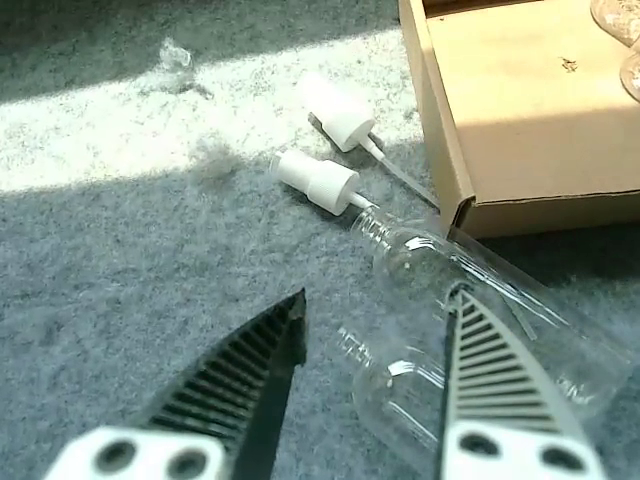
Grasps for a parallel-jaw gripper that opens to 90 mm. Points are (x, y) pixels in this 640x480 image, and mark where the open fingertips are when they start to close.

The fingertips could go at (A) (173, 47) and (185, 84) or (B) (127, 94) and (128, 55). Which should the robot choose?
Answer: A

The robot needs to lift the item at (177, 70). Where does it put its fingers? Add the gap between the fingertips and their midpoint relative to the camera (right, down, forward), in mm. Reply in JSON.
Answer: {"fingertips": [[168, 37], [189, 97]], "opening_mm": 50, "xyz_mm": [-84, -102, 269]}

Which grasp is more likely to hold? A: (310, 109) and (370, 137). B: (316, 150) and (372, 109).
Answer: B

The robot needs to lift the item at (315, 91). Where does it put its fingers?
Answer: [[308, 148], [375, 103]]

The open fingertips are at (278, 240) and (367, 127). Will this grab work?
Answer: No

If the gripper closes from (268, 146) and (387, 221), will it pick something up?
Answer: Yes

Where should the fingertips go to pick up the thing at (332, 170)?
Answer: [[248, 153], [401, 226]]

